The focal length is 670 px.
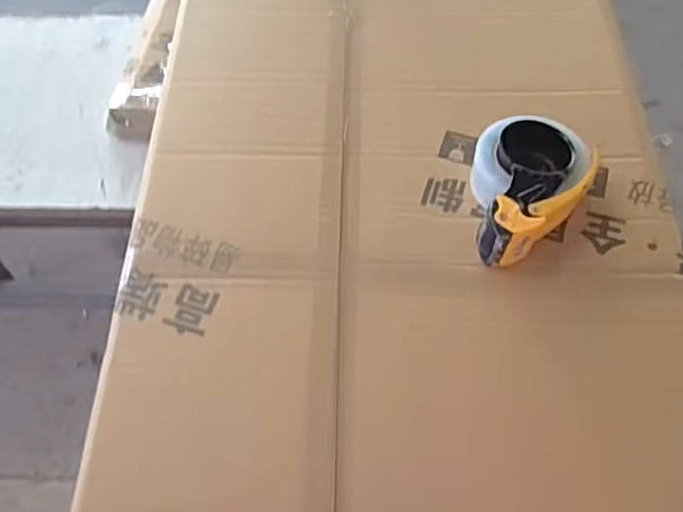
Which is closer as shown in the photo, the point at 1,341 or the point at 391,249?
the point at 391,249

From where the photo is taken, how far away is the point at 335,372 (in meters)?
0.62

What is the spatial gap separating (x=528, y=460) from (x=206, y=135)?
49.3cm

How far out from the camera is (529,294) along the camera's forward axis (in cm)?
68.1

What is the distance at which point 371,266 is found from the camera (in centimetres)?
67.9

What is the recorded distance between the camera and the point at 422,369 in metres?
0.65

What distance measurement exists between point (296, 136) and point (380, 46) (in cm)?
18.5

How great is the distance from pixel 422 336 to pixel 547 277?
0.476 feet

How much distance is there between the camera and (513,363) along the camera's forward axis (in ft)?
2.16

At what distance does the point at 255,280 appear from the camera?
26.61 inches

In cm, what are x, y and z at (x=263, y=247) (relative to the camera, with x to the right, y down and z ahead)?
(-8.1, -0.9, 69.7)

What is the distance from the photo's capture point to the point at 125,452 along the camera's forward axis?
0.59 metres

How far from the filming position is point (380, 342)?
0.64 meters

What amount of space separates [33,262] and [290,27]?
3.518 feet

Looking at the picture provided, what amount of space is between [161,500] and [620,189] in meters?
0.56

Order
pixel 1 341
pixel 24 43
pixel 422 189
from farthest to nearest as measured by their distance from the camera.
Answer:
pixel 1 341 → pixel 24 43 → pixel 422 189

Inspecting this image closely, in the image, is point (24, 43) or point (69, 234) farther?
point (69, 234)

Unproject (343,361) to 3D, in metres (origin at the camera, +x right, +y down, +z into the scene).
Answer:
(0.002, 0.099, 0.625)

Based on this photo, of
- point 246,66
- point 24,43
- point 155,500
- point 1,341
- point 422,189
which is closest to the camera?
point 155,500

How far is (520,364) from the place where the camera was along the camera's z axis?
0.66 m

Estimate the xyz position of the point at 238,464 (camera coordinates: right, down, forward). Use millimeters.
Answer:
(-94, 190, 608)

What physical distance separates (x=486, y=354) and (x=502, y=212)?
0.463ft

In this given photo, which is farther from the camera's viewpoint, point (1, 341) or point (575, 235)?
point (1, 341)
